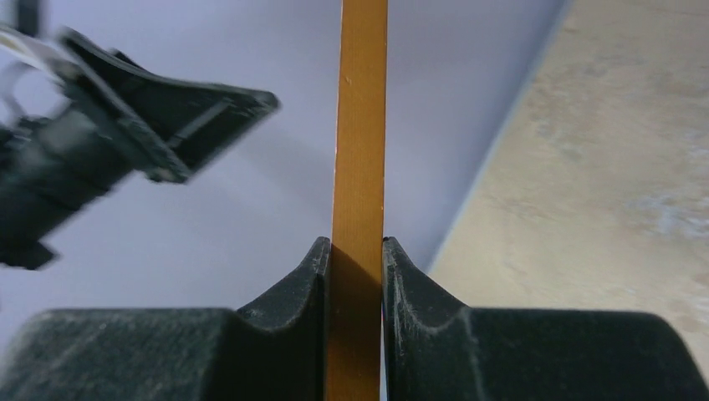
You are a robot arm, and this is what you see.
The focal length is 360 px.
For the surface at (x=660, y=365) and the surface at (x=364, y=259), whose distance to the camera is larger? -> surface at (x=364, y=259)
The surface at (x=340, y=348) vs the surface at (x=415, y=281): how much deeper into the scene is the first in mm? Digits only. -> 29
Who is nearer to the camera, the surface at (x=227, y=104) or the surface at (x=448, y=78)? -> surface at (x=227, y=104)
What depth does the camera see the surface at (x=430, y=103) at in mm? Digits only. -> 493
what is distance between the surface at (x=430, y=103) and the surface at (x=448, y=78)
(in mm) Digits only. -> 40
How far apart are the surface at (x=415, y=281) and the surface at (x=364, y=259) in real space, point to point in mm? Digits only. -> 39
